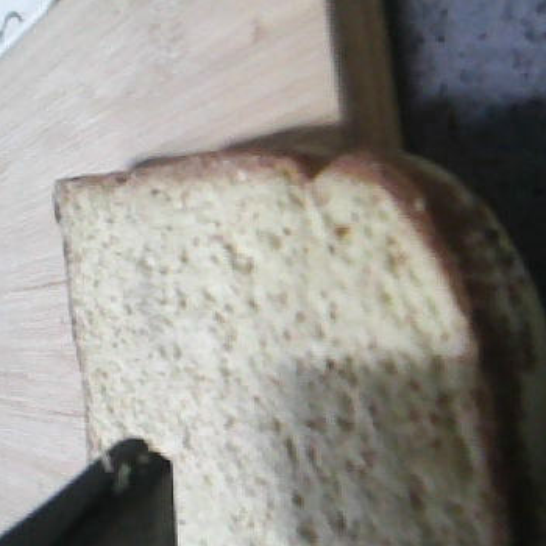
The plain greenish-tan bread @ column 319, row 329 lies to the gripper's left.
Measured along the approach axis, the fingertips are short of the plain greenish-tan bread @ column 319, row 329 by 0.020 m.
